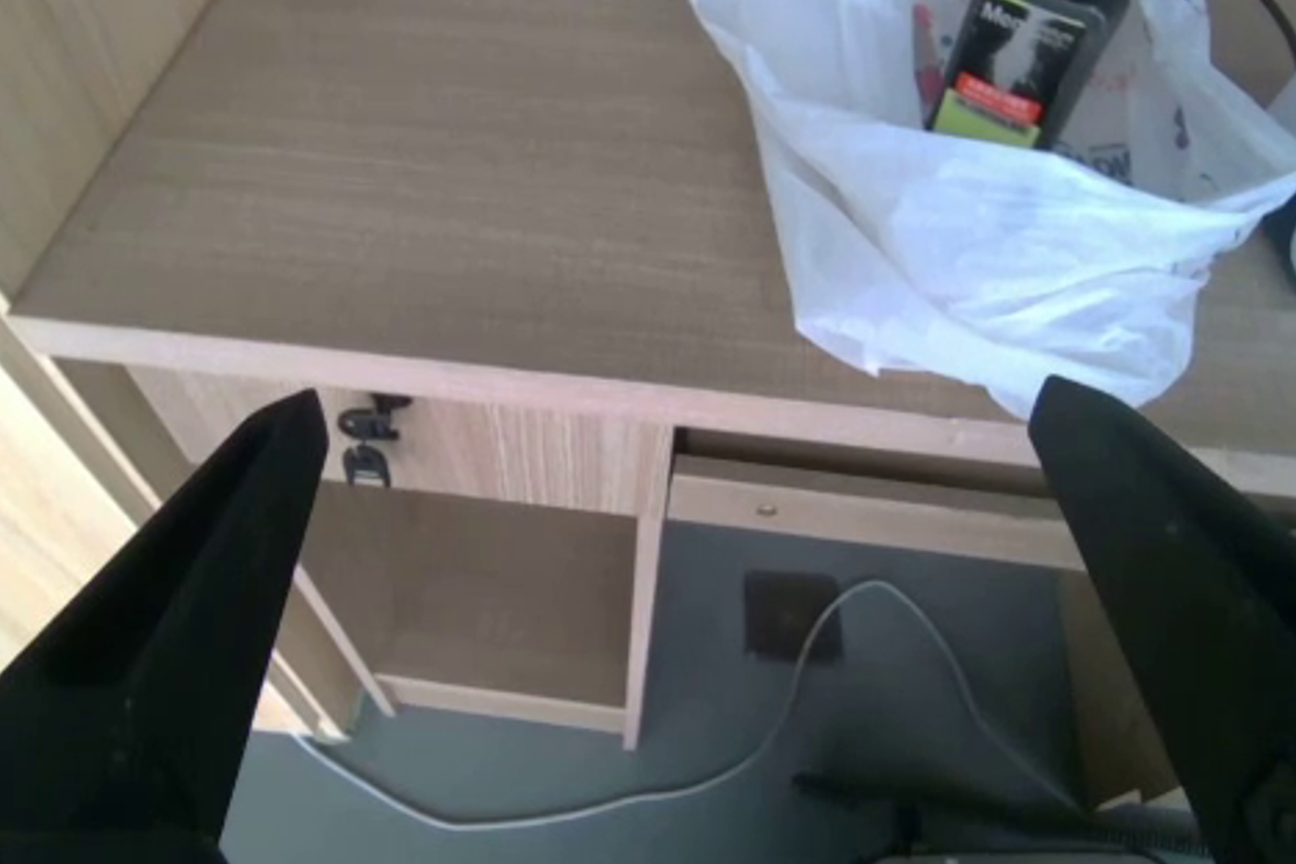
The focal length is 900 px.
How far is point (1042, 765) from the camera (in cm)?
89.4
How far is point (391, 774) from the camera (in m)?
0.890
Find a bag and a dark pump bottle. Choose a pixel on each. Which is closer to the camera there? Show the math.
Bag: pixel (998, 267), depth ≈ 31.5 cm
Dark pump bottle: pixel (1048, 4), depth ≈ 36.9 cm
Compare the depths: 31.5 < 36.9
Closer to the camera: bag
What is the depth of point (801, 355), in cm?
37.4
